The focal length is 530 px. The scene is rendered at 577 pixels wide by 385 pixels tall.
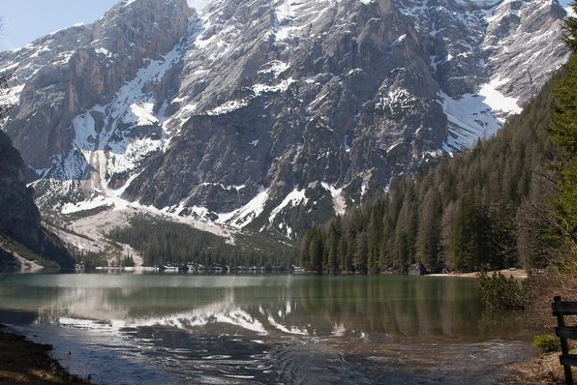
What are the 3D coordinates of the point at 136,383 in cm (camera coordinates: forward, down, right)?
(1409, 528, -419)

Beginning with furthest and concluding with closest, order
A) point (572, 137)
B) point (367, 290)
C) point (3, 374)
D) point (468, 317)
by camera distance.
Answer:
point (367, 290)
point (468, 317)
point (572, 137)
point (3, 374)

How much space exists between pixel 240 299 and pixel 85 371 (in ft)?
129

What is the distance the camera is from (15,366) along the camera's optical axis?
12750mm

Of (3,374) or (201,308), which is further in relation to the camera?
(201,308)

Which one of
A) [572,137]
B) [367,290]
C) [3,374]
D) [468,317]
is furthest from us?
[367,290]

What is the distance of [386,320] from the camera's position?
3157 centimetres

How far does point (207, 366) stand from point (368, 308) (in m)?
24.6

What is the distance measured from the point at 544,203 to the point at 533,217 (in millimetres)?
915

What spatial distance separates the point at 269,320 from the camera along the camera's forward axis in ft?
109

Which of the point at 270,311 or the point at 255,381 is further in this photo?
the point at 270,311

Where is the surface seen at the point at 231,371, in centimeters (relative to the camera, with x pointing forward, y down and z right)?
(1644, 567, -180)

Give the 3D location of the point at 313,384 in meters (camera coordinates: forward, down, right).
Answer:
(14.58, 5.29, 0.65)

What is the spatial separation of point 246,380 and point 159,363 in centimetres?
406

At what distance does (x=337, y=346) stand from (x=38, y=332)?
15.6m

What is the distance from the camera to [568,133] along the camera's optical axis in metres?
21.8

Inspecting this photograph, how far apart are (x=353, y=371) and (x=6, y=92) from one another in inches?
510

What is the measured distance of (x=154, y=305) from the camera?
47455mm

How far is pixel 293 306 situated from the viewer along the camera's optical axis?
44.4 metres

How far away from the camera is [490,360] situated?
18.2m

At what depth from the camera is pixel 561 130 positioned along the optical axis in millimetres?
22212

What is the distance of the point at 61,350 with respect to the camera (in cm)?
1967

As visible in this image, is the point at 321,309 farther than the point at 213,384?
Yes
